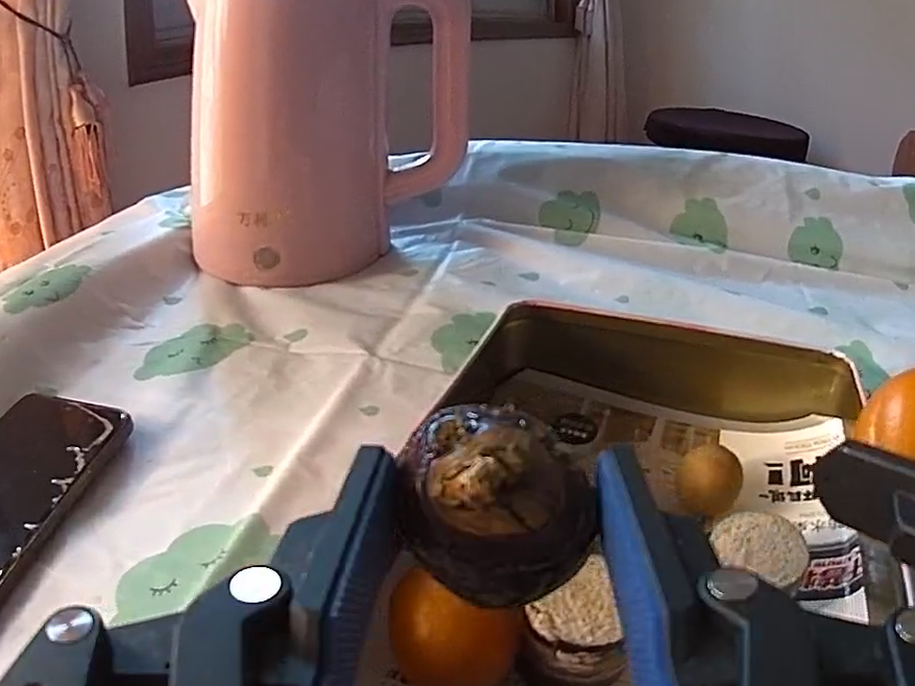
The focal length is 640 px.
Where would you grab the metal tin located at [670, 345], its left or right side, to pull it out toward the nearest side edge of the image? Return JSON.
Answer:
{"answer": "right"}
If you index the photo as a matrix with rows counted from the top, does the dark wrinkled fruit located at [496, 512] sit in a later row than the pink kettle located at [313, 121]? Return JSON.
Answer:
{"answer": "yes"}
When the pink kettle located at [313, 121] is spotted after the dark wrinkled fruit located at [496, 512] during a straight side-to-side glance across the photo, toward which side, right or left, is the glance moving? Return JSON.
Answer:
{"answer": "left"}
To grab the dark wrinkled fruit located at [496, 512] from the side while staying clear of the pink kettle located at [313, 121], approach from its right or left side, camera's view? Return JSON.
Answer:
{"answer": "right"}
